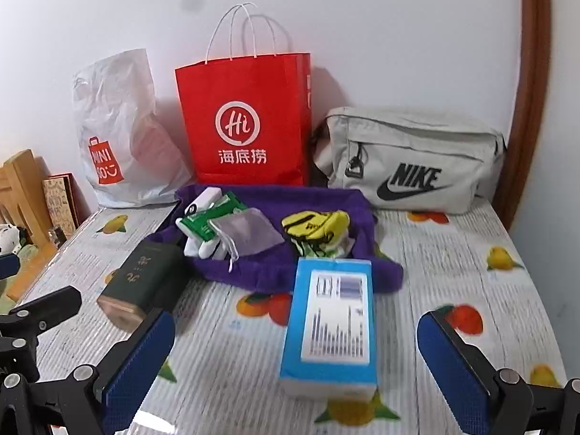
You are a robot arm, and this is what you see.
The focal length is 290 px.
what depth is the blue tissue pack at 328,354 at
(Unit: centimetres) About 25.1 centimetres from the camera.
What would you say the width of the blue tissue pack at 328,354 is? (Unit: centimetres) I'd put it at 8.6 centimetres.
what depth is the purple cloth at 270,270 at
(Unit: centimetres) It's 37.3 centimetres away.
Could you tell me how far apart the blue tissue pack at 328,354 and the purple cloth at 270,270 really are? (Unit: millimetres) Just about 150 millimetres.
